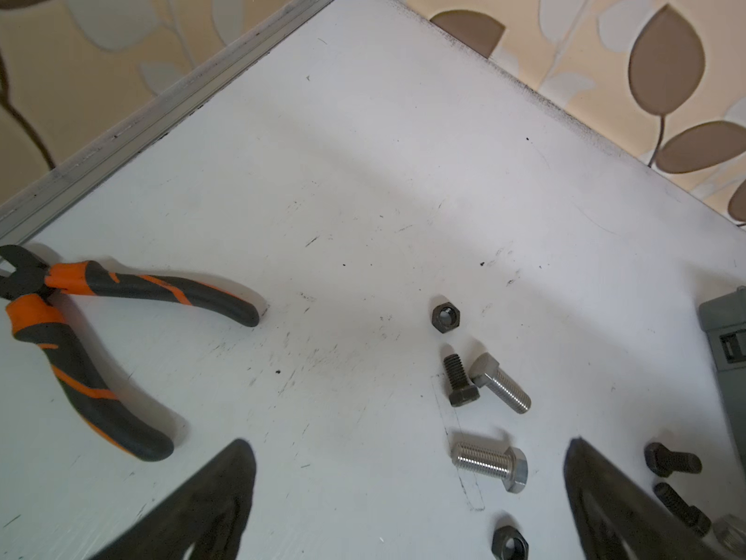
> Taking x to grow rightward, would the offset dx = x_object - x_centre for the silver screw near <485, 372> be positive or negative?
positive
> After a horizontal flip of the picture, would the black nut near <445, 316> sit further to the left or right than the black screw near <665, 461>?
right
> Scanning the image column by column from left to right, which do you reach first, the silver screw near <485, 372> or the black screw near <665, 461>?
the silver screw
